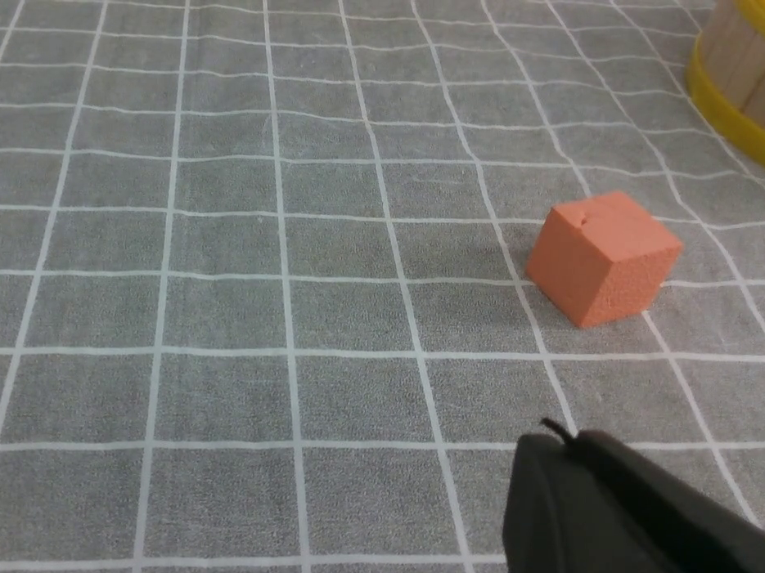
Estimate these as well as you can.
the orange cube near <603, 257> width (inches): 2
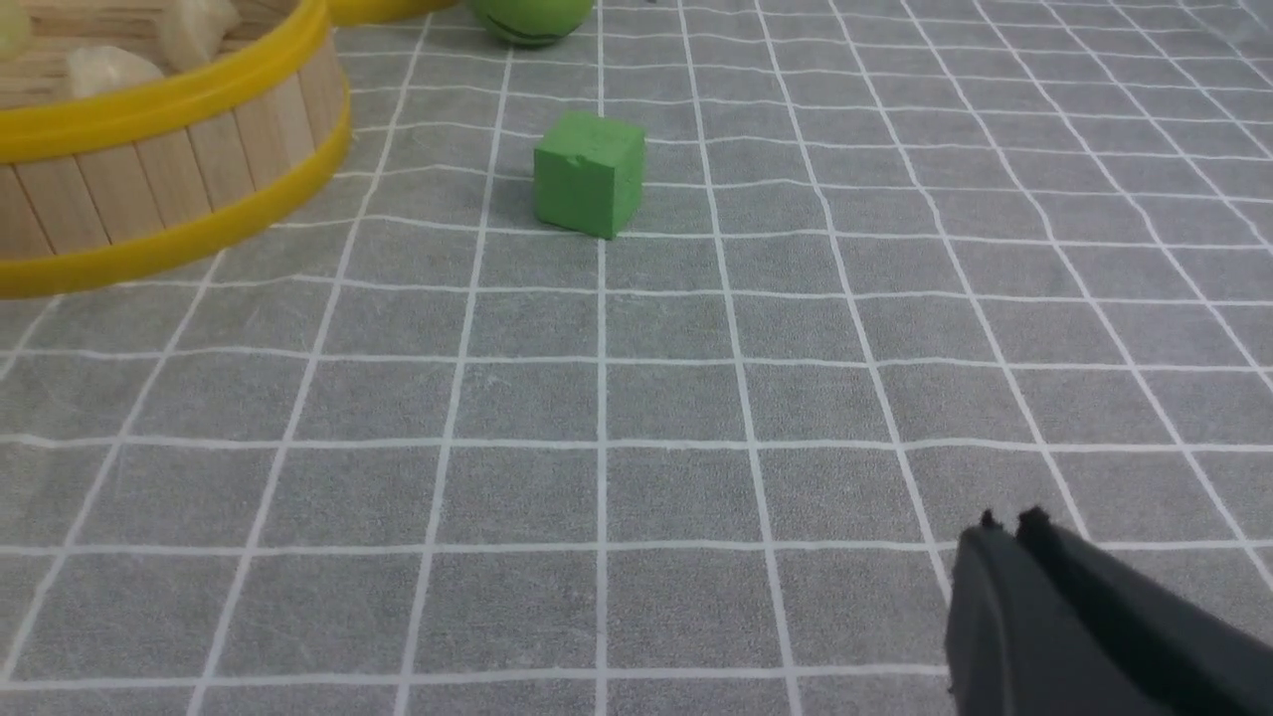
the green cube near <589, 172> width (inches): 2
